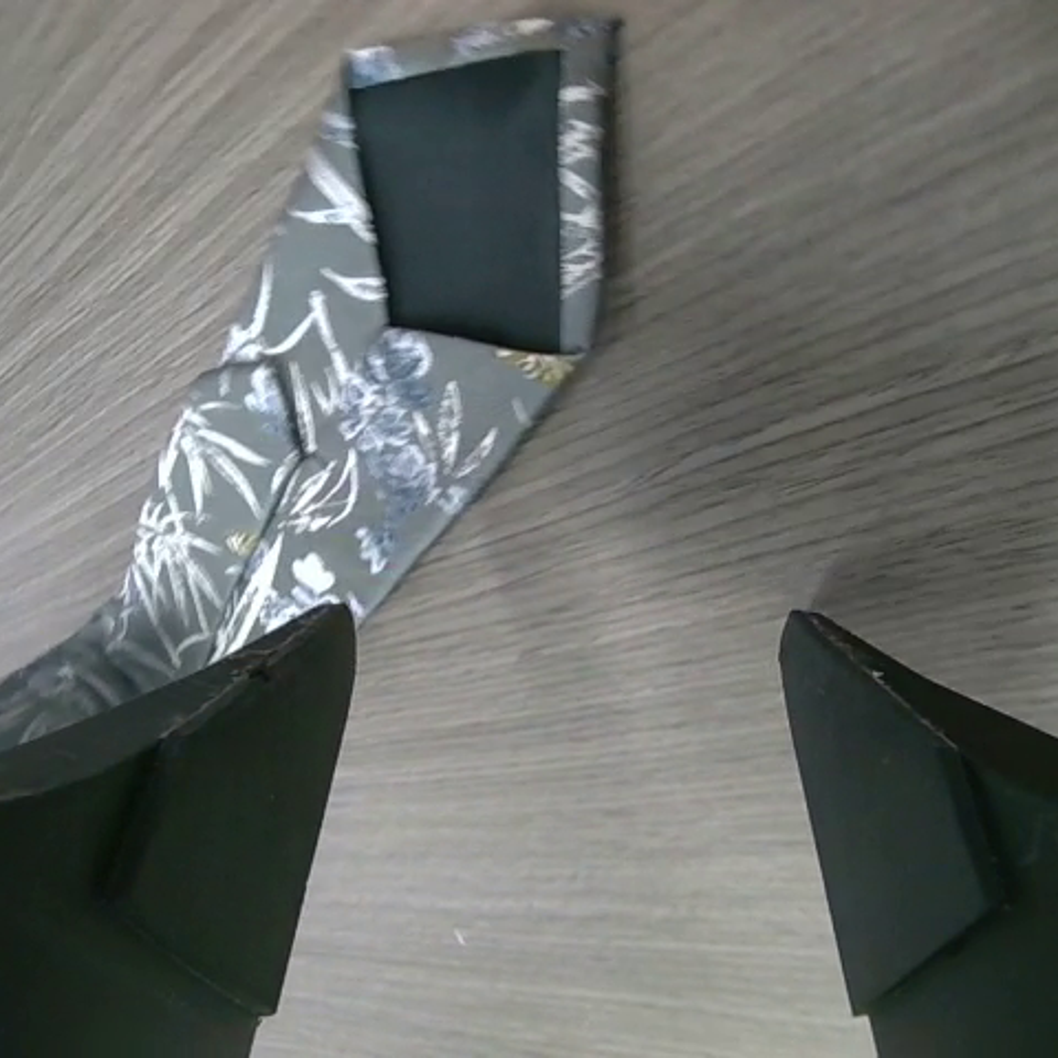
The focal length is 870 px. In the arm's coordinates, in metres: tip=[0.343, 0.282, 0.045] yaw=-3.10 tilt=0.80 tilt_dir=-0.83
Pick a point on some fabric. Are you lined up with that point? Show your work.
Fabric: at (353, 417)
Where the gripper would land if lowered vertically: (642, 586)
Offset right in the image ≈ -0.070 m
Offset up in the image ≈ 0.028 m
Image right, in the arm's axes = (cos(yaw), sin(yaw)) = (cos(-3.10), sin(-3.10)) = (-0.999, -0.042)
Image up, in the arm's axes = (-sin(yaw), cos(yaw)) = (0.042, -0.999)
Move = offset right · image right + offset up · image up = -0.070 · (-0.999, -0.042) + 0.028 · (0.042, -0.999) = (0.071, -0.025) m
New position = tip + move = (0.343, 0.282) + (0.071, -0.025) = (0.414, 0.257) m
Distance to move = √(0.071² + (-0.025)²) = 0.075 m
Lined up (within 0.02 m)? 0.075 ≥ 0.02, so no
